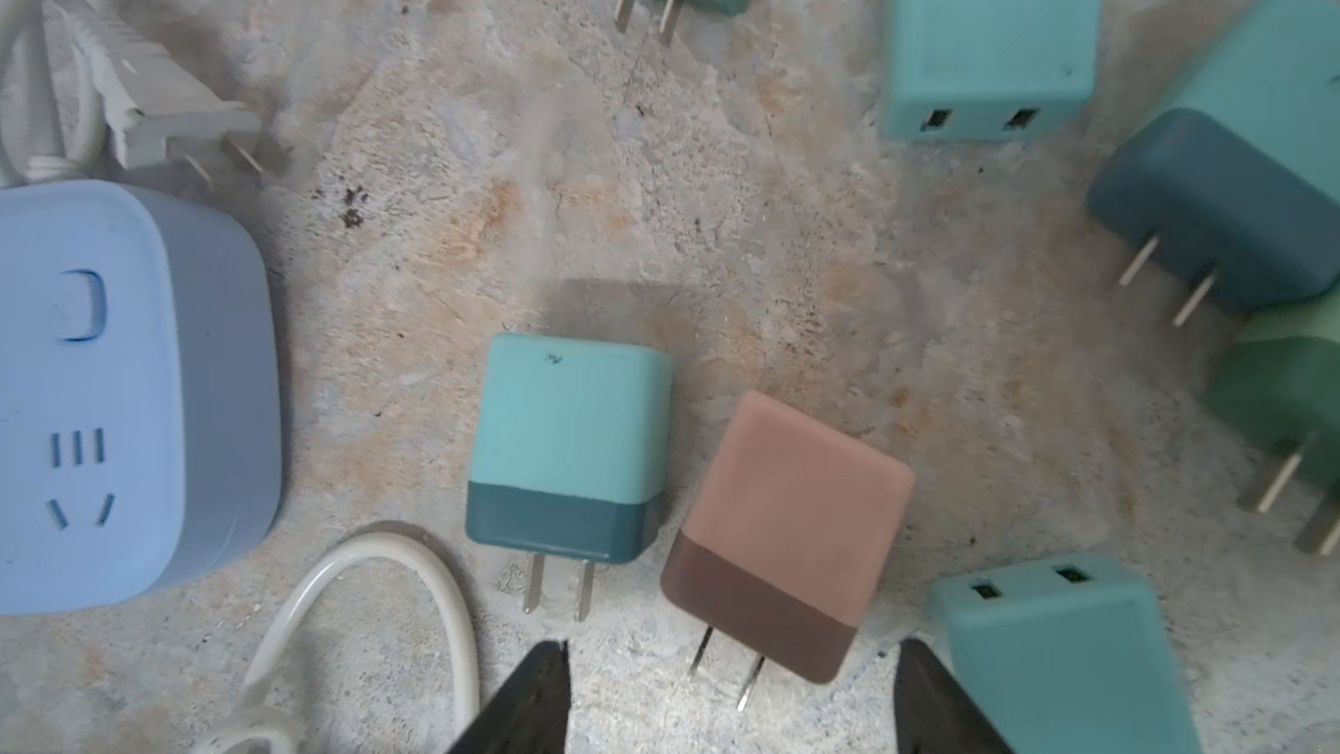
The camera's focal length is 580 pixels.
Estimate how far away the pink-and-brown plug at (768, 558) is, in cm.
11.5
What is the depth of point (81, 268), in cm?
13.9
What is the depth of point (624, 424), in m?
0.127
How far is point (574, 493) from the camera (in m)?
0.125
